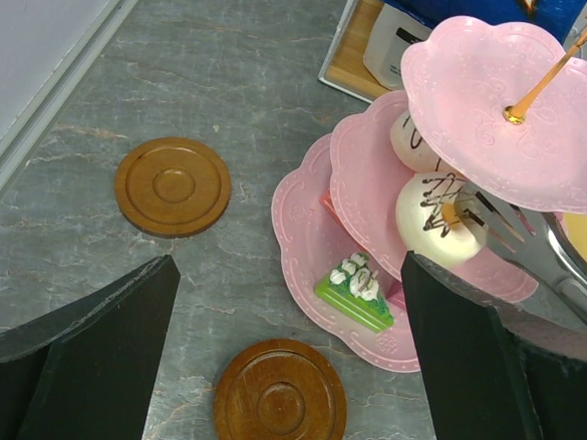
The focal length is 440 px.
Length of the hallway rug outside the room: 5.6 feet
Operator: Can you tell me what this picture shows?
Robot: A robot gripper's view of a grey marbled surface with two round wooden coasters and a pink tiered stand holding toy-like cakes, with metal tongs reaching in at the right.
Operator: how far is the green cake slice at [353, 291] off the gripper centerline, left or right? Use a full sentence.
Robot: The arm's lateral step to align the jaws with the green cake slice at [353, 291] is 0.054 meters right.
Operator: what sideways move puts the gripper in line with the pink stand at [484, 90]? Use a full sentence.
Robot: Centering the tool tip on the pink stand at [484, 90] calls for a sideways translation of 0.127 meters right.
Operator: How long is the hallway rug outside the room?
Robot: The hallway rug is 5.6 feet long.
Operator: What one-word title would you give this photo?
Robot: Desserts
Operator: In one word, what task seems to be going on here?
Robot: Serving
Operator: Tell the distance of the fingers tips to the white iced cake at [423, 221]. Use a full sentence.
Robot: The gap from the gripper tips to the white iced cake at [423, 221] is around 0.156 meters.
